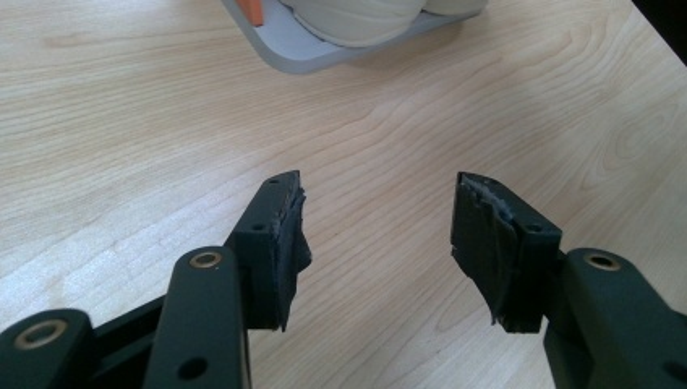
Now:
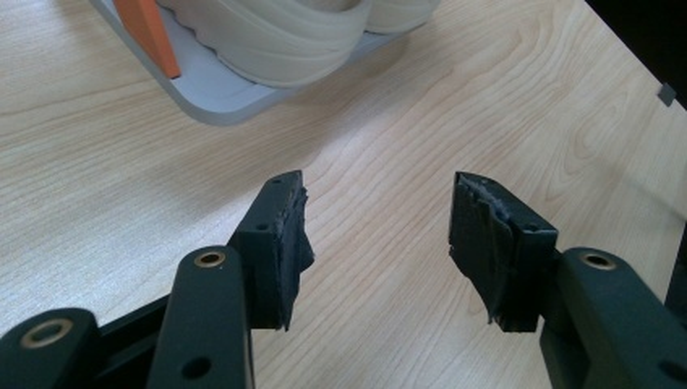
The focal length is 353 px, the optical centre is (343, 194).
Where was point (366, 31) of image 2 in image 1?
[424, 11]
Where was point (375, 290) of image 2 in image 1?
[411, 234]
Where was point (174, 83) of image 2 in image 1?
[256, 30]
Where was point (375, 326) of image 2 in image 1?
[408, 264]
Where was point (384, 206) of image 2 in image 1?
[426, 165]
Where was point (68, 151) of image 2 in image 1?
[167, 74]
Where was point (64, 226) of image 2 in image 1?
[159, 131]
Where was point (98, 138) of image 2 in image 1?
[190, 67]
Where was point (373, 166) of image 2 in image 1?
[419, 129]
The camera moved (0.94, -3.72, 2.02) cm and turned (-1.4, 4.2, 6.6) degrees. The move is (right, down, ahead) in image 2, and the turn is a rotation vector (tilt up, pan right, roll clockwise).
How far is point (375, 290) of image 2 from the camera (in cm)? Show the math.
Same point in image 1: (411, 234)
Lens distortion: small
Corrected for the turn = (411, 234) rotated by (1.4, -4.2, -6.6) degrees = (388, 218)
Shift in y = 218 - 290 = -72 px
Pixels from centre = 218 - 194 = 24 px
Depth = (focal length × move down - pixels from centre × move ahead) / shift = (353 × (-3.72) - 24 × 2.02) / (-72) = (-1313.16 - 48.48) / (-72) = -1361.64 / (-72) = 18.9 cm
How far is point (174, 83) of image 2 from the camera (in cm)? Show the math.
Same point in image 1: (256, 30)
Lens distortion: small
Corrected for the turn = (256, 30) rotated by (1.4, -4.2, -6.6) degrees = (207, 28)
Shift in y = 28 - 83 = -55 px
Pixels from centre = 28 - 194 = -166 px
Depth = (focal length × move down - pixels from centre × move ahead) / shift = (353 × (-3.72) - (-166) × 2.02) / (-55) = (-1313.16 - (-335.32)) / (-55) = -977.84 / (-55) = 17.8 cm
